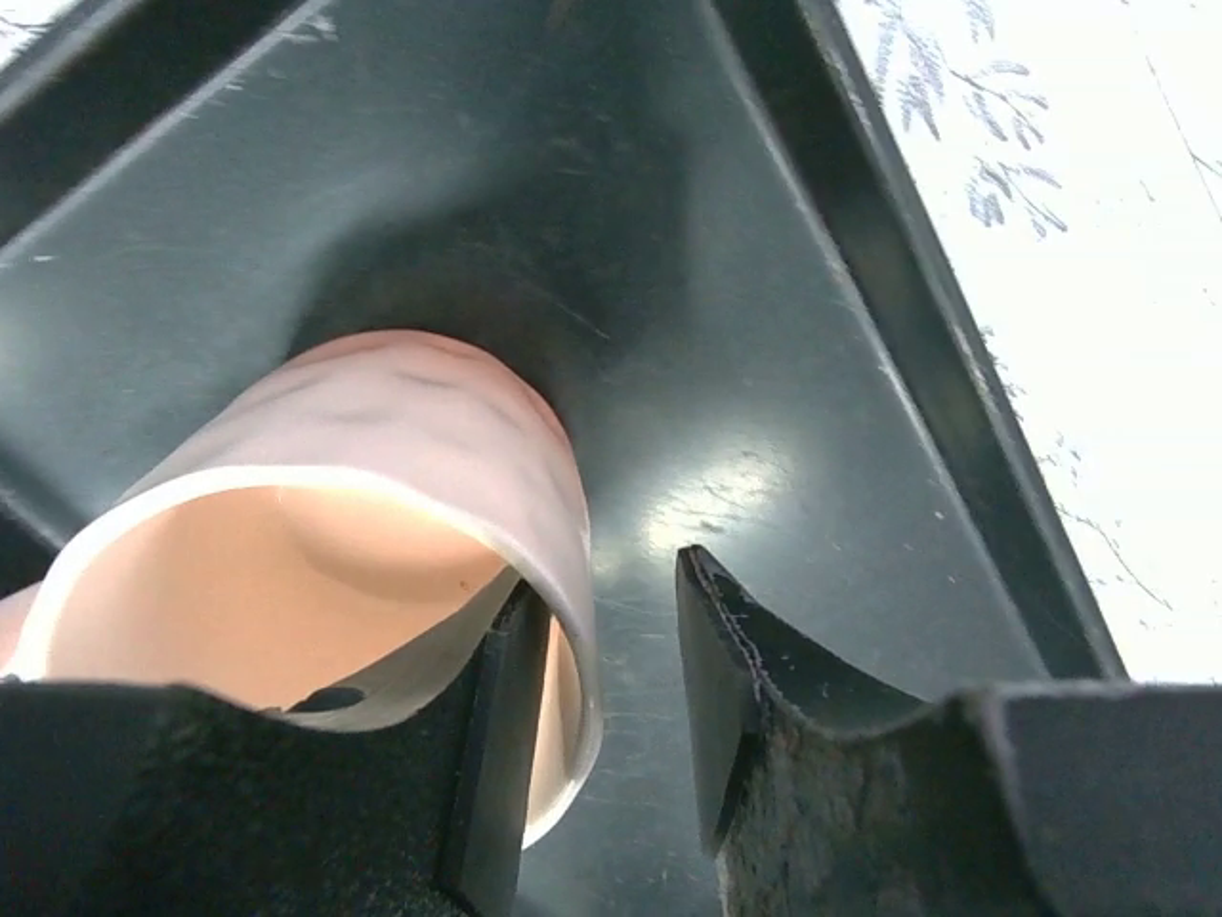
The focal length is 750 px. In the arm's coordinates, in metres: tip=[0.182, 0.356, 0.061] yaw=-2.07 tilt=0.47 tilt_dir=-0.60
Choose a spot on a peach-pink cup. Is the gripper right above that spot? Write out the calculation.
Peach-pink cup: at (382, 459)
Where the gripper would land: (606, 457)
Error right in the picture ≈ -0.035 m
Error up in the picture ≈ 0.033 m
Picture right, in the arm's axes = (cos(yaw), sin(yaw)) = (cos(-2.07), sin(-2.07)) = (-0.479, -0.878)
Picture up, in the arm's axes = (-sin(yaw), cos(yaw)) = (0.878, -0.479)
Move = error right × picture right + error up × picture up = -0.035 × (-0.479, -0.878) + 0.033 × (0.878, -0.479) = (0.046, 0.015) m
Goal = tip + move = (0.182, 0.356) + (0.046, 0.015) = (0.228, 0.371) m
Distance to move = √(0.046² + 0.015²) = 0.048 m
Lined up (within 0.02 m)? 0.048 ≥ 0.02, so no
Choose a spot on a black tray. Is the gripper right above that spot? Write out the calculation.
Black tray: at (573, 191)
Where the gripper would land: (606, 457)
Error right in the picture ≈ -0.007 m
Error up in the picture ≈ 0.067 m
Picture right, in the arm's axes = (cos(yaw), sin(yaw)) = (cos(-2.07), sin(-2.07)) = (-0.479, -0.878)
Picture up, in the arm's axes = (-sin(yaw), cos(yaw)) = (0.878, -0.479)
Move = error right × picture right + error up × picture up = -0.007 × (-0.479, -0.878) + 0.067 × (0.878, -0.479) = (0.062, -0.026) m
Goal = tip + move = (0.182, 0.356) + (0.062, -0.026) = (0.244, 0.330) m
Distance to move = √(0.062² + (-0.026)²) = 0.067 m
Lined up (within 0.02 m)? 0.067 ≥ 0.02, so no
